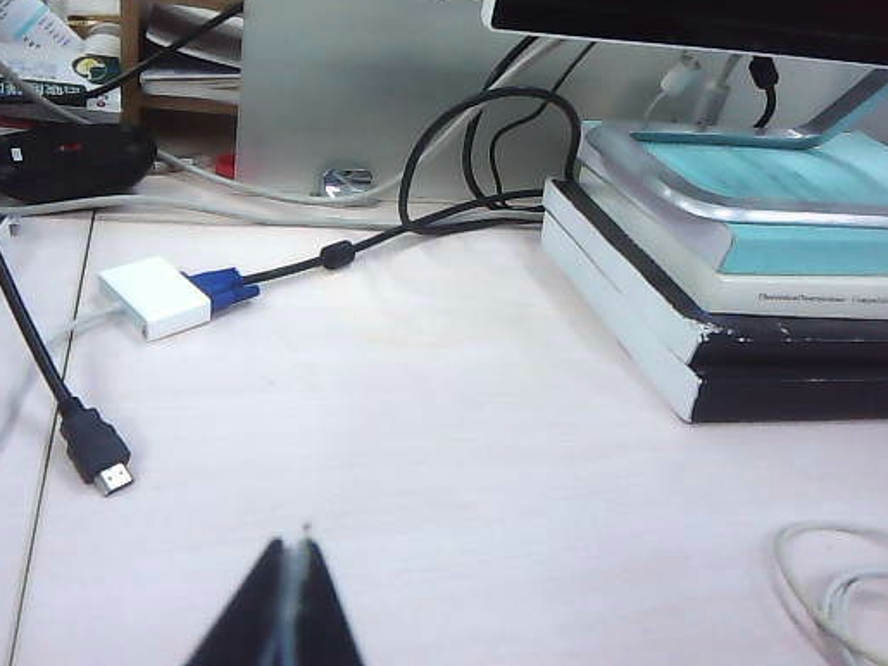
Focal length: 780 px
To line up sideways with the coil located at <838, 599>, should the gripper move to the left or to the right?
Answer: right
Is the end effector positioned to the left of the blue plug located at <219, 285>?
Answer: Nope.
The blue plug located at <219, 285> doesn't move. Which direction in the frame, up or down, does the coil located at <838, 599> have to travel to reach it?
Answer: up
